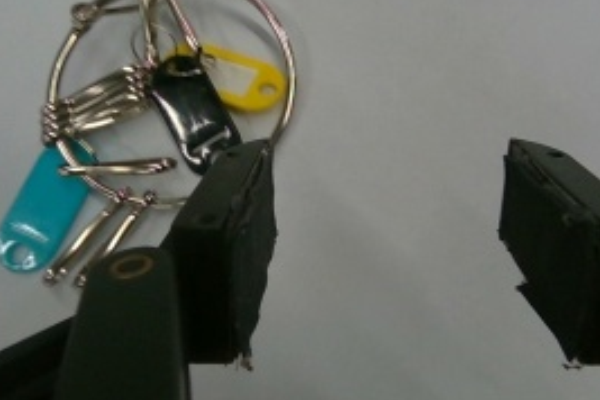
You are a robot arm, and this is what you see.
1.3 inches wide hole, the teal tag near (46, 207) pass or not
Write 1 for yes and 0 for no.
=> 1
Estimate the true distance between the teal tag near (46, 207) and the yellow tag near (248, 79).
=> around 3.3 inches
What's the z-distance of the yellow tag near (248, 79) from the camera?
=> around 7.3 inches
